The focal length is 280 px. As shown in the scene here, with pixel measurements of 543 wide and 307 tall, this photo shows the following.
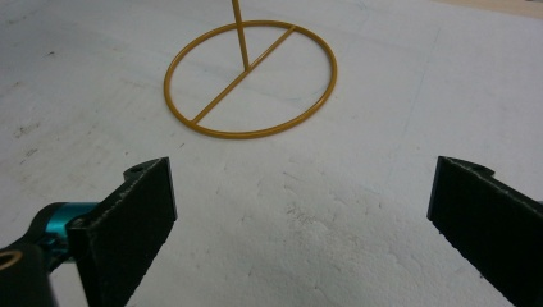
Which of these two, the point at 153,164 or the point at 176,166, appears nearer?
the point at 153,164

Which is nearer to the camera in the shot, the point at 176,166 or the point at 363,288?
the point at 363,288

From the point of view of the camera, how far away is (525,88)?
21.8cm

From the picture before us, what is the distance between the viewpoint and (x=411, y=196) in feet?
0.577

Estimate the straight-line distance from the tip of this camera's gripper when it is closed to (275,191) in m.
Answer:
0.076

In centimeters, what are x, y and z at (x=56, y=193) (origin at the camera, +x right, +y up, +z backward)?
(-15.5, -2.9, -20.0)

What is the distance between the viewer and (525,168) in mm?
180

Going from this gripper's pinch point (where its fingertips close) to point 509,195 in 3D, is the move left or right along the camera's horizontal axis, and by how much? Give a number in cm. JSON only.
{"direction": "right", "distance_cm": 4.9}

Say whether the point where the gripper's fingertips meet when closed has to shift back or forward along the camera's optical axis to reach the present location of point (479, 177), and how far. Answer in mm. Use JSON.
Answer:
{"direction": "back", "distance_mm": 37}

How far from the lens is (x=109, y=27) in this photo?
329 millimetres

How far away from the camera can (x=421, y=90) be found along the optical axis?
0.227 m

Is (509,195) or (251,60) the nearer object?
(509,195)

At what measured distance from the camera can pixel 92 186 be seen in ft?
0.659

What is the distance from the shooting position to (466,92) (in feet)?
0.726

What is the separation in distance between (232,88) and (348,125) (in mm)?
106

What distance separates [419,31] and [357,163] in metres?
0.172

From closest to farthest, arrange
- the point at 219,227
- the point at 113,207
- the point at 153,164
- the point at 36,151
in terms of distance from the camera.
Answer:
the point at 113,207 → the point at 153,164 → the point at 219,227 → the point at 36,151

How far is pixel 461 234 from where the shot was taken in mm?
82

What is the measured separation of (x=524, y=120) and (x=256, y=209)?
0.669 ft

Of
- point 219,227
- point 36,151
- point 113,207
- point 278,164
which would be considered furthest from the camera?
point 36,151

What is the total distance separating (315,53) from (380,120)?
9.8 centimetres

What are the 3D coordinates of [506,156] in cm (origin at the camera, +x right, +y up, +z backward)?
(15.9, -0.2, -18.6)

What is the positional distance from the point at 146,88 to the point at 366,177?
20.8 centimetres

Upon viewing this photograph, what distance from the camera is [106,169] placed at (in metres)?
0.209

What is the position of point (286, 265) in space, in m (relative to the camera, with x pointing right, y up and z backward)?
(0.009, -0.064, -0.159)

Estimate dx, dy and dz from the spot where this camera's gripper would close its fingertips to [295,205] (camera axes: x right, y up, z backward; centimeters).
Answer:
(0.7, -2.7, -6.7)

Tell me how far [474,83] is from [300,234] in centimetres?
19.2
